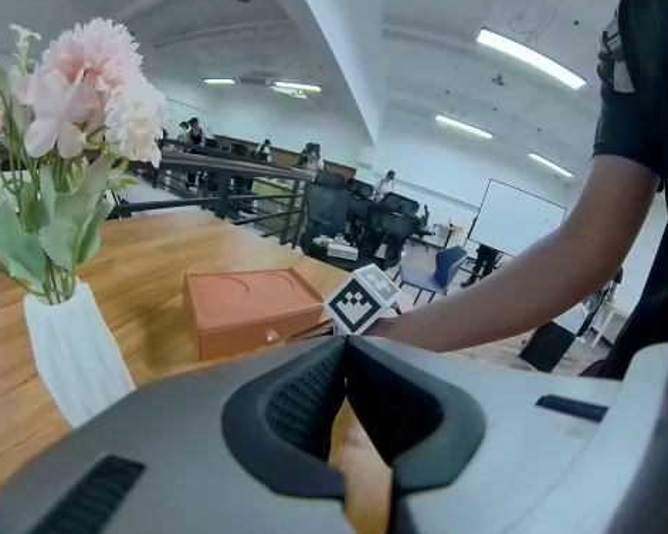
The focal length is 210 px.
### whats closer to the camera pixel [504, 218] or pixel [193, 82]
Pixel [504, 218].

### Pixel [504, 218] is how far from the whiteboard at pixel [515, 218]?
0.17m.

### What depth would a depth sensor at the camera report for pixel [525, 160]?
3.85m.

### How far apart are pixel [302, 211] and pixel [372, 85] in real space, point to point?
2.62m.

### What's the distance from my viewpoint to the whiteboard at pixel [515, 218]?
2.40m.

